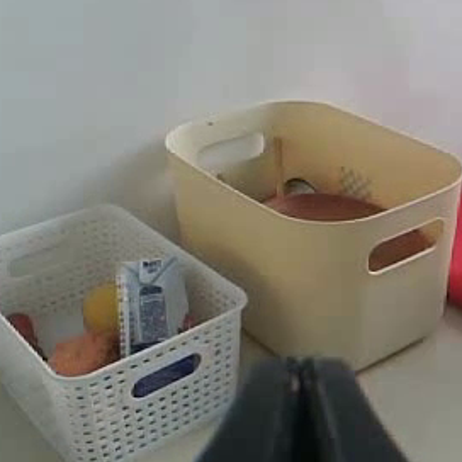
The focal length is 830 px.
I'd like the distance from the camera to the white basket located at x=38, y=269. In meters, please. About 0.70 m
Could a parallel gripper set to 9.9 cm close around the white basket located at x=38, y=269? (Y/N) N
